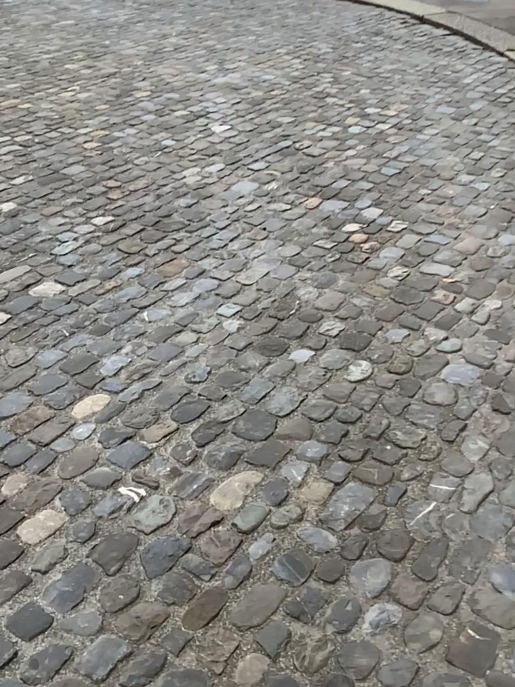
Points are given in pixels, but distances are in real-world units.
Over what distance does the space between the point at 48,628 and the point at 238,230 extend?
211 cm

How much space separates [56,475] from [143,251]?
136 cm

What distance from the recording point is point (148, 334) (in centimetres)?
288

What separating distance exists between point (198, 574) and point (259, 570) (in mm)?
141

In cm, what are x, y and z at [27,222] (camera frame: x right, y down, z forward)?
(-96, -51, 362)

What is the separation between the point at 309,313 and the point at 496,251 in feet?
3.14

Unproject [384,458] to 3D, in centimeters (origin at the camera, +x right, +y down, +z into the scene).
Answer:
(34, 31, 238)

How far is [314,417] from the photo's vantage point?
252 cm

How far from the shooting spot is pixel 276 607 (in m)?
1.92

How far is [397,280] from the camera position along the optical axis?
3.29 meters

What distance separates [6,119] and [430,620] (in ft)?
12.7

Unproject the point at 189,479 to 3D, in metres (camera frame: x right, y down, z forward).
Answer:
(-0.18, 0.35, 2.27)

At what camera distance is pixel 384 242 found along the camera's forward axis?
357 centimetres

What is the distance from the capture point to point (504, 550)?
2.11 meters

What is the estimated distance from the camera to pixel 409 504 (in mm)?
2228

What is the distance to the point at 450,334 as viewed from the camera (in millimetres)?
2961

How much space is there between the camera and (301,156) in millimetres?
4443

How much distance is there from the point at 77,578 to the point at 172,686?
1.16 ft
